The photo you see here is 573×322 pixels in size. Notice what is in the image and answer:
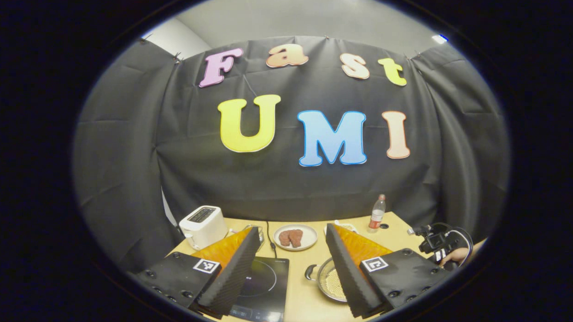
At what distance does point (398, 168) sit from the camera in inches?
28.54

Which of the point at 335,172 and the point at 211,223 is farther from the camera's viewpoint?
the point at 335,172

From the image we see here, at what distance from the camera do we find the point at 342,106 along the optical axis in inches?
27.88

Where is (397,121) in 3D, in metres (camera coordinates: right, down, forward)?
(0.667, -0.273, 0.674)

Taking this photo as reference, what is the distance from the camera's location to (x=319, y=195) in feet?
2.602

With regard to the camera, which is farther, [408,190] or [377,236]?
[408,190]

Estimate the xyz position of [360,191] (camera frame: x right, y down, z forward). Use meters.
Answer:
(0.436, 0.202, 0.769)

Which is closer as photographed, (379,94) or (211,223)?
(211,223)

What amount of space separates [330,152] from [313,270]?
0.644 metres

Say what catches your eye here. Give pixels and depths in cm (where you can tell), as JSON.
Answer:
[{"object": "cooktop", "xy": [265, 281]}, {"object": "white toaster", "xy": [203, 226], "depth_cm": 50.1}, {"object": "water bottle", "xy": [377, 213]}, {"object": "pot", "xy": [320, 277]}]

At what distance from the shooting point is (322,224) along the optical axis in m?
0.767

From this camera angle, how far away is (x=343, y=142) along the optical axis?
2.422 ft

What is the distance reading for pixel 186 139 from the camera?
0.787 metres

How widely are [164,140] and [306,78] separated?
1.075m

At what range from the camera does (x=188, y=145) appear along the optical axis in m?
0.792

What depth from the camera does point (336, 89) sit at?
2.264 ft

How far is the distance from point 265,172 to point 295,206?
281 mm

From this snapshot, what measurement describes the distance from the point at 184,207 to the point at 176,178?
261mm
